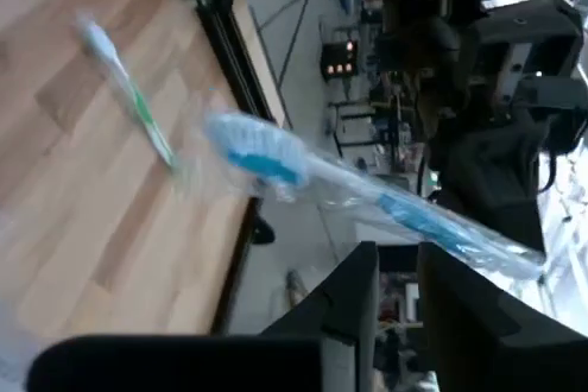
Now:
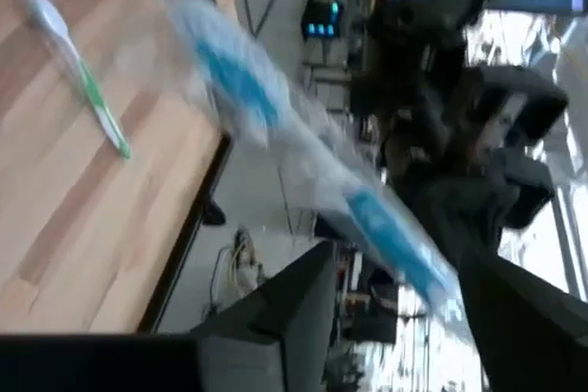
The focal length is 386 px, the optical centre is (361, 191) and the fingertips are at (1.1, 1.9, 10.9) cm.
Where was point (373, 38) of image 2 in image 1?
[390, 1]
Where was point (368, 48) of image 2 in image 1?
[382, 9]
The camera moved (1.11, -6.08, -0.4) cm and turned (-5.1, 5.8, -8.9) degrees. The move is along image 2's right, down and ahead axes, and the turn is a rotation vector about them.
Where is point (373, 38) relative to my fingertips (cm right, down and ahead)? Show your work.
Match in image 1: (390, 1)
Lens distortion: small
Without the rotation = (390, 1) rotated by (5.1, -5.8, 8.9) degrees = (384, -38)
Disparity in y = -38 - 38 = -76 px
Pixels from centre = -38 - 191 = -229 px
Depth = (focal length * move down - pixels from centre * move ahead) / disparity = (386 * (-6.08) - (-229) * (-0.4)) / (-76) = (-2346.88 - 91.6) / (-76) = -2438.48 / (-76) = 32.1 cm
Right of the camera = (x - centre x) * depth / focal length = (373 - 361) * 32.1 / 386 = 1.0 cm
Down from the camera = (y - centre y) * depth / focal length = (38 - 191) * 32.1 / 386 = -12.7 cm
From the fingertips = (right, down, depth) - fingertips = (1.0, -12.7, 32.1) - (1.1, 1.9, 10.9) = (-0.1, -14.6, 21.2) cm
Is that point where the fingertips would close? no
